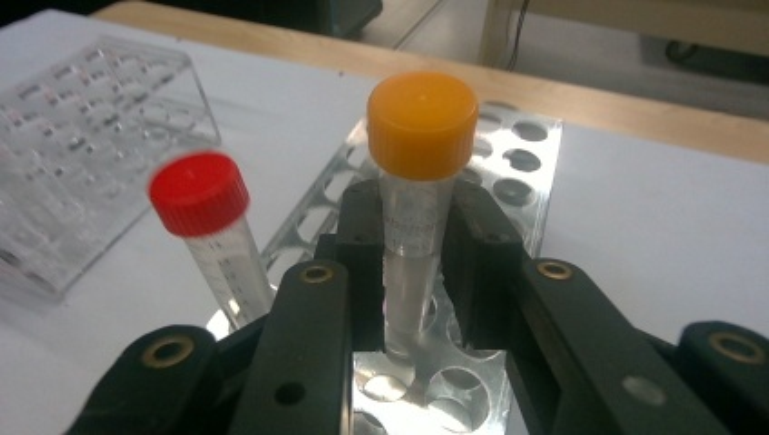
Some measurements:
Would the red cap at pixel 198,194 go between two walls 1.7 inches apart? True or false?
True
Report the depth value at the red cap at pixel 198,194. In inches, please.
Around 3 inches
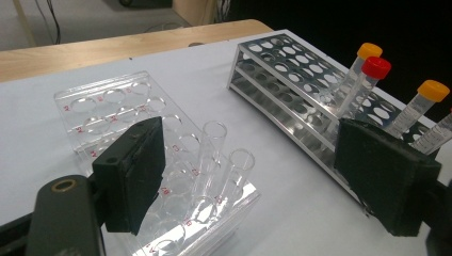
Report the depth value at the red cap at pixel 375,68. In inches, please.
Around 8 inches
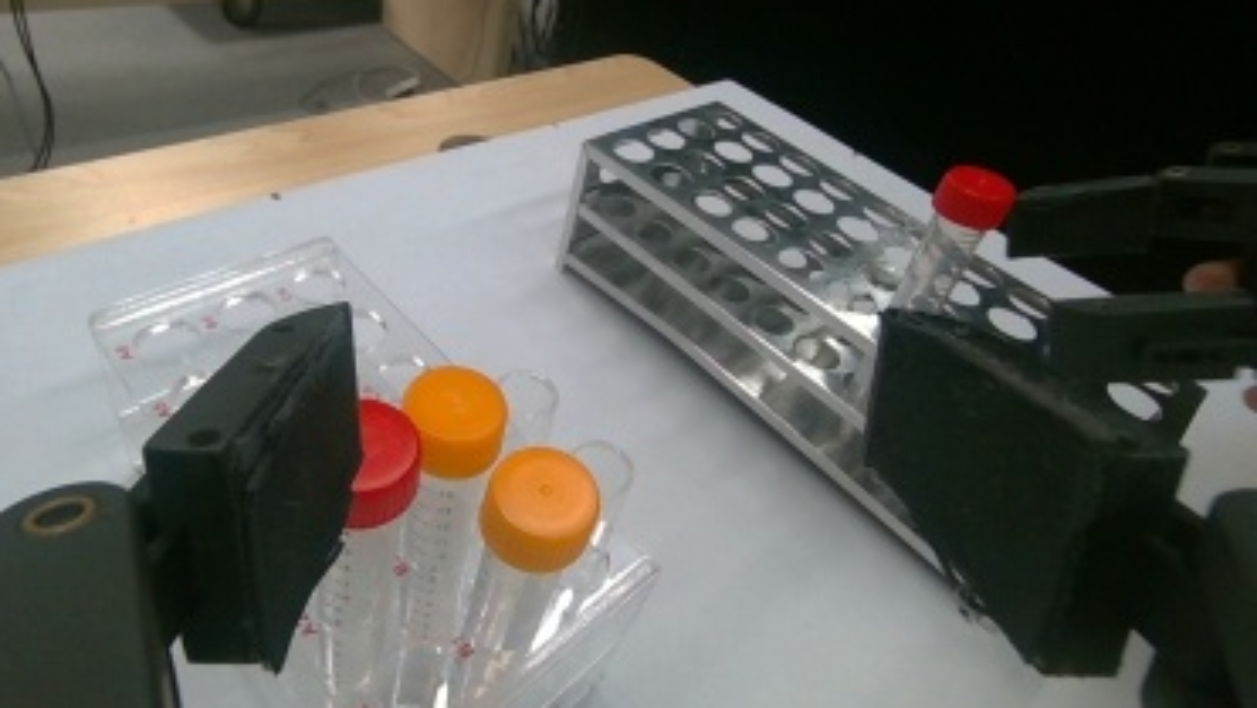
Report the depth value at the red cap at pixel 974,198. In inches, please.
Around 9 inches
